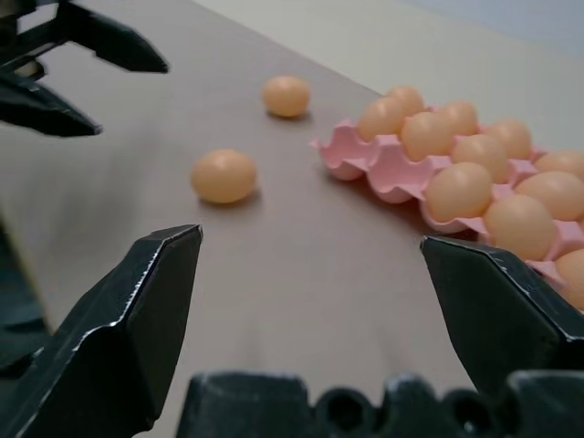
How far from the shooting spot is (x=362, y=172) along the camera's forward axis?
0.285 m

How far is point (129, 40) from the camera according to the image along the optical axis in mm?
232

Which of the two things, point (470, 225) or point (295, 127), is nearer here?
point (470, 225)

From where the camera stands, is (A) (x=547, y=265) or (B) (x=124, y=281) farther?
(A) (x=547, y=265)

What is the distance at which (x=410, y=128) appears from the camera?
0.290m

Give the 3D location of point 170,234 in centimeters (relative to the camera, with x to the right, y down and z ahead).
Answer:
(-2.8, 0.3, 8.4)

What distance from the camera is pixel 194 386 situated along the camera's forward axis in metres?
0.050

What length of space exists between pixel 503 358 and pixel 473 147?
230 millimetres

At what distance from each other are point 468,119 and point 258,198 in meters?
0.192

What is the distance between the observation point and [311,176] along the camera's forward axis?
30.7cm

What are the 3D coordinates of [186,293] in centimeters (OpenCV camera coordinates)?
(-2.4, 1.8, 8.6)

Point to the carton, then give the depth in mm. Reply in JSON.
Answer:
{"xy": [370, 163], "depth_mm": 287}

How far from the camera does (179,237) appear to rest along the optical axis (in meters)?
0.083

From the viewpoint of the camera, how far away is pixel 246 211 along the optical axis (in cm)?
27.0

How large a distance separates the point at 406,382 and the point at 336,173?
0.239 metres

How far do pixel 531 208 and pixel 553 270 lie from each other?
38 mm

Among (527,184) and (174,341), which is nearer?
(174,341)

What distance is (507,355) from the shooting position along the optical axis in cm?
6.8
